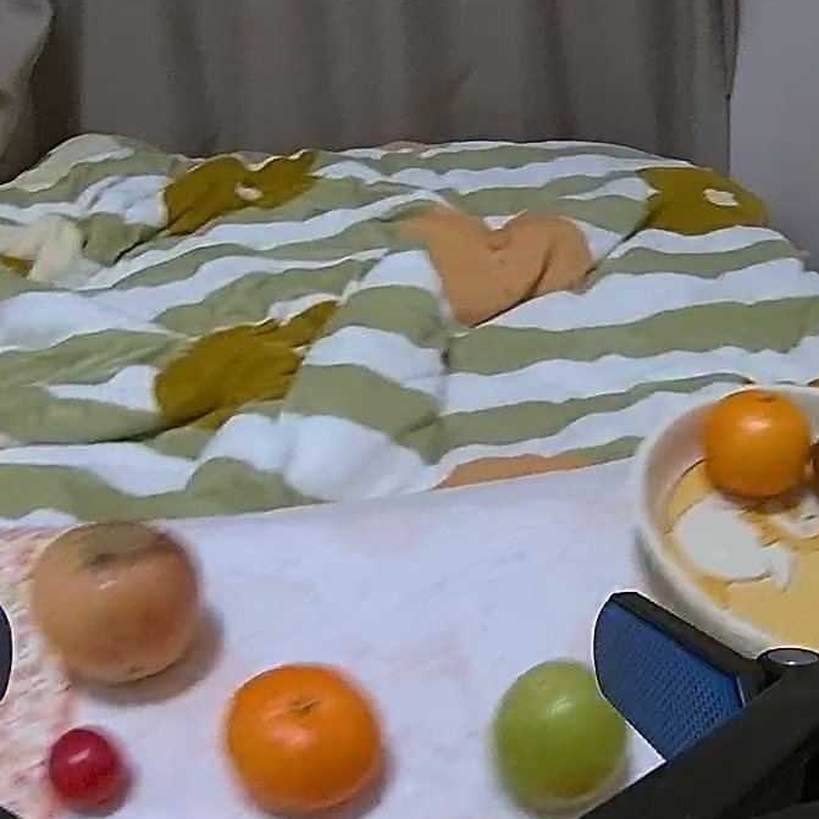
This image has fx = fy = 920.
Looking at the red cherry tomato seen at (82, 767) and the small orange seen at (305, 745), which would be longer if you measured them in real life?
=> small orange
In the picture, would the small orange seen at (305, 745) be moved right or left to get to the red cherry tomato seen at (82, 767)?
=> left
